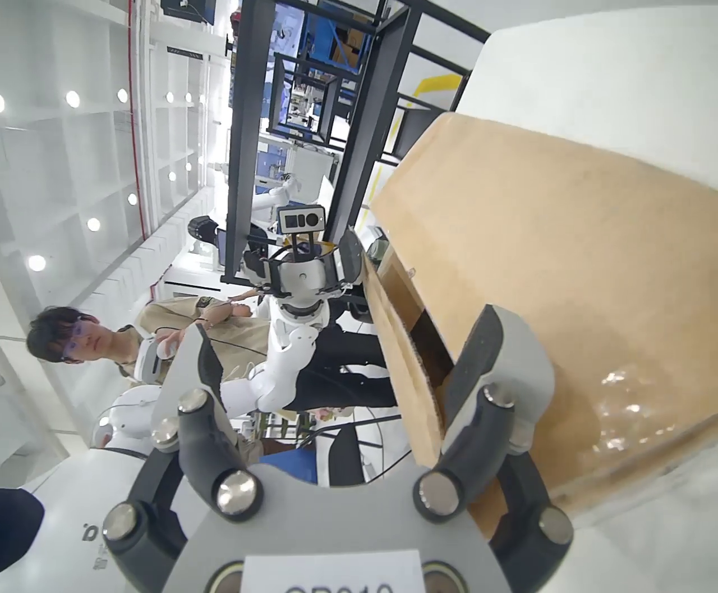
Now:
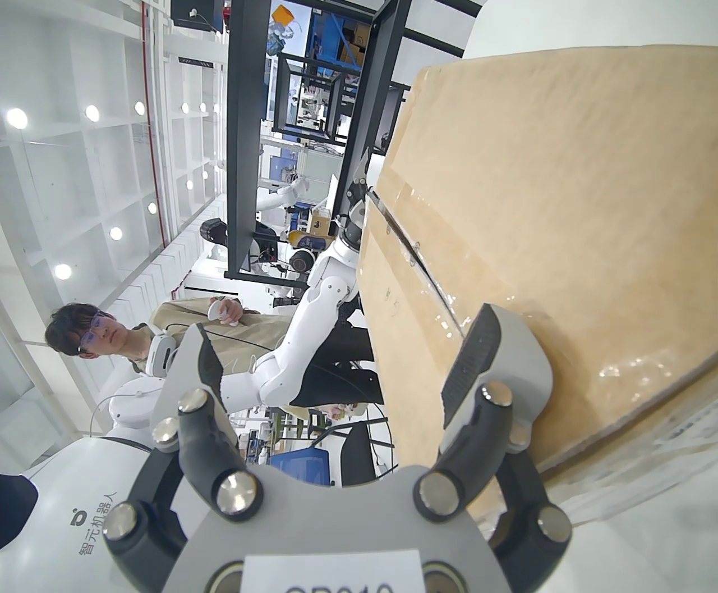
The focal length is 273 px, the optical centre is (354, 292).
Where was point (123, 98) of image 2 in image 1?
[106, 85]
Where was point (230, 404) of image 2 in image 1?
[230, 407]
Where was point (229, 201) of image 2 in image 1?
[229, 206]
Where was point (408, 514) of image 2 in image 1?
on the gripper
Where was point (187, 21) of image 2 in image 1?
[177, 11]
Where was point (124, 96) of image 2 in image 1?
[106, 82]
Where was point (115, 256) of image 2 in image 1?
[93, 248]
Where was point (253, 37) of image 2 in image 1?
[259, 42]
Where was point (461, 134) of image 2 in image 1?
[495, 194]
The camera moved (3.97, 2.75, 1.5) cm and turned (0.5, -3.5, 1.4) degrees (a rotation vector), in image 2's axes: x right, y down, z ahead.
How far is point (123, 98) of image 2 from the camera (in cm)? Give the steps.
Same point in image 1: (106, 85)
Lens distortion: too large to triangulate
Depth by eye: about 381.1 cm
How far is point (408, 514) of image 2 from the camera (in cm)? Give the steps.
Same point in image 1: it moves with the camera, so can't triangulate
Depth by eye: about 5.3 cm
